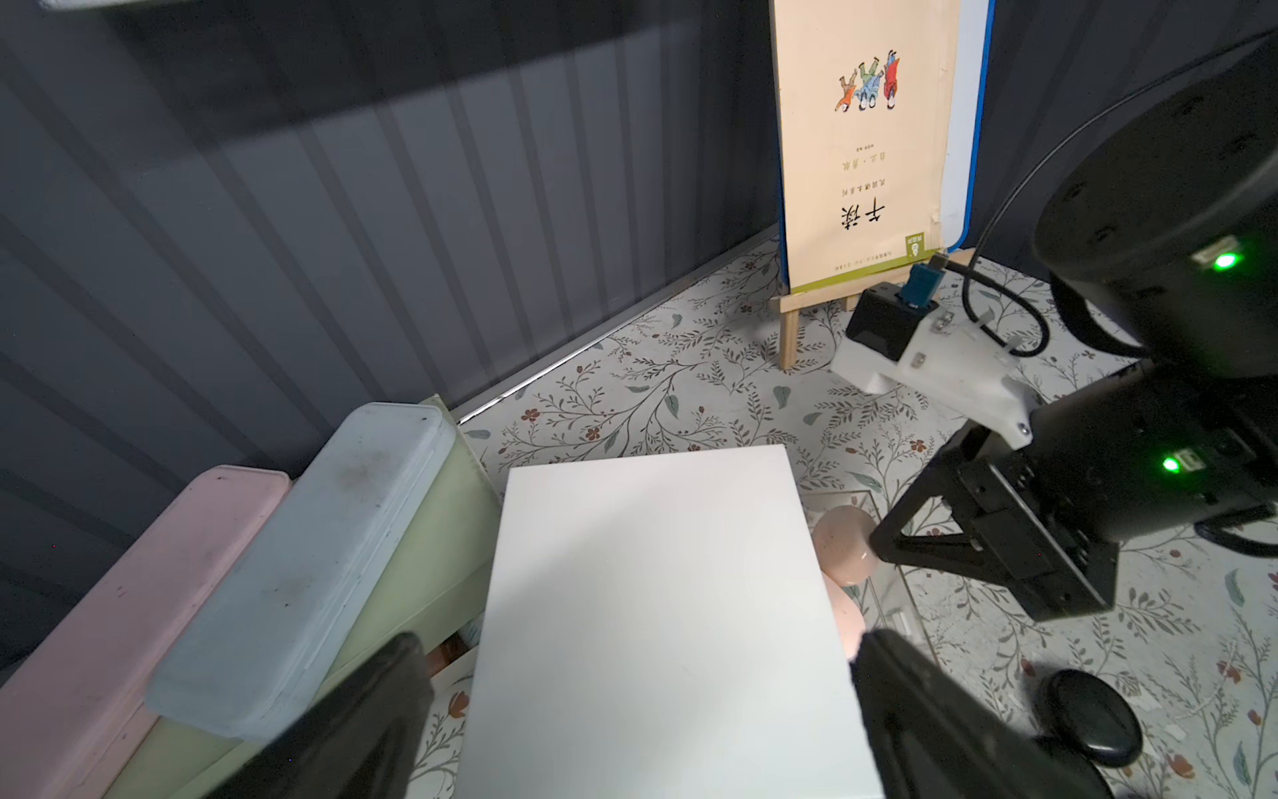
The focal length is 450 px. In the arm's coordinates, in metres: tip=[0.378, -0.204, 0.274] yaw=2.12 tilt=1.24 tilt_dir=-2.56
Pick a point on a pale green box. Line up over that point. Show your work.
Pale green box: pixel (428, 554)
Going straight down, the gripper lands at: (672, 749)
Offset right in the image ≈ -0.157 m
Offset up in the image ≈ 0.105 m
Image right, in the arm's axes = (cos(yaw), sin(yaw)) = (cos(2.12), sin(2.12)) = (-0.522, 0.853)
Image up, in the arm's axes = (-sin(yaw), cos(yaw)) = (-0.853, -0.522)
Move = offset right * image right + offset up * image up = -0.157 * (-0.522, 0.853) + 0.105 * (-0.853, -0.522) = (-0.008, -0.189) m
New position = tip + move = (0.378, -0.204) + (-0.008, -0.189) = (0.370, -0.393) m
Distance to move = sqrt((-0.008)^2 + (-0.189)^2) = 0.189 m
Lined up before the move (within 0.02 m)? 0.189 >= 0.02, so no
